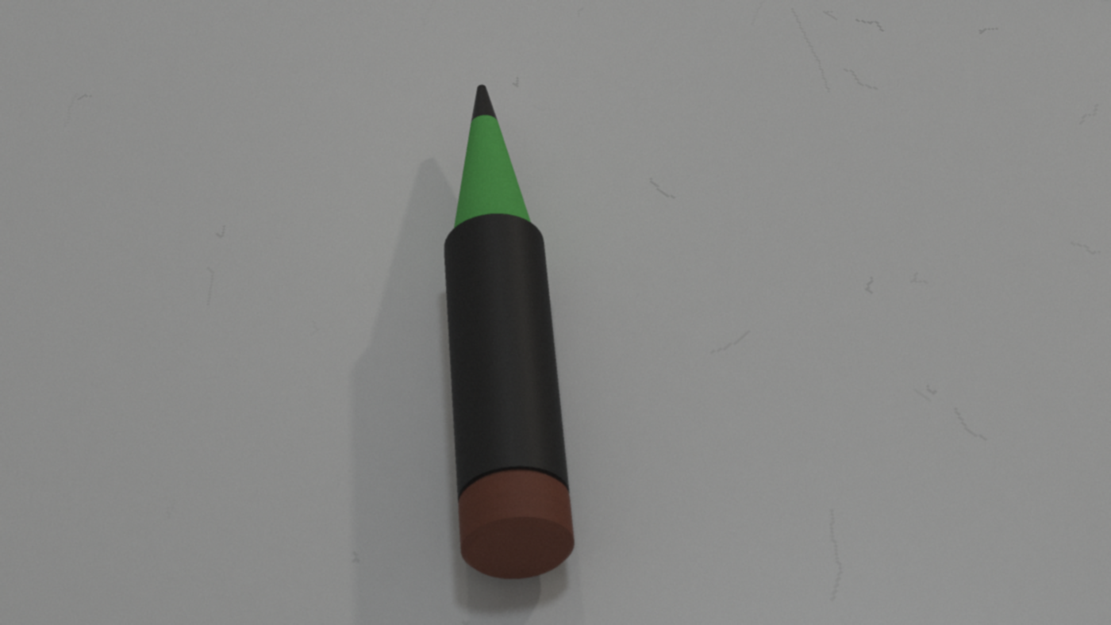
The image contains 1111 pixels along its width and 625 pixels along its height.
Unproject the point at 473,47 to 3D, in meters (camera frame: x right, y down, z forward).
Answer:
(-0.016, -0.052, 0.362)

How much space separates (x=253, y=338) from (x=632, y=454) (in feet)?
0.231

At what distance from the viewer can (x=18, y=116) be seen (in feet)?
1.163

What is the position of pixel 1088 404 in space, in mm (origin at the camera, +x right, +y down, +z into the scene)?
(88, 15, 303)

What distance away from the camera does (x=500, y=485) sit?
0.277 meters

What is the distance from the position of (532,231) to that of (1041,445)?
9.2cm

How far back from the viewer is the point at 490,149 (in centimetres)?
32.6

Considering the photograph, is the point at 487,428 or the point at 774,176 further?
the point at 774,176

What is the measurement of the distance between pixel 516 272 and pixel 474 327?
0.013 meters

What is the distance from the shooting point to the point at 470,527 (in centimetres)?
27.6

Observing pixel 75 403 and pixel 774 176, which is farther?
pixel 774 176

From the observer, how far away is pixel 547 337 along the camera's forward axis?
0.982 ft

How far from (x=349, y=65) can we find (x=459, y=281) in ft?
0.243

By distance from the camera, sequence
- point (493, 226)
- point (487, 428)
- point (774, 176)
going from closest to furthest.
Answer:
point (487, 428)
point (493, 226)
point (774, 176)

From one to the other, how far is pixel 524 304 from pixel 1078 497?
94 millimetres

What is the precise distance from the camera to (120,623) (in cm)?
28.5

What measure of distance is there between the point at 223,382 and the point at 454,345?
43mm

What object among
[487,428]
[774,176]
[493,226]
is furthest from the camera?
[774,176]

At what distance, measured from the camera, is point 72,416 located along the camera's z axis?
310mm

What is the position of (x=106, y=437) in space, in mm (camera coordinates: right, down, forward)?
(-75, 21, 307)

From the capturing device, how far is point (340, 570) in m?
0.289

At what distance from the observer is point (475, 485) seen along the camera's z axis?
0.279 m
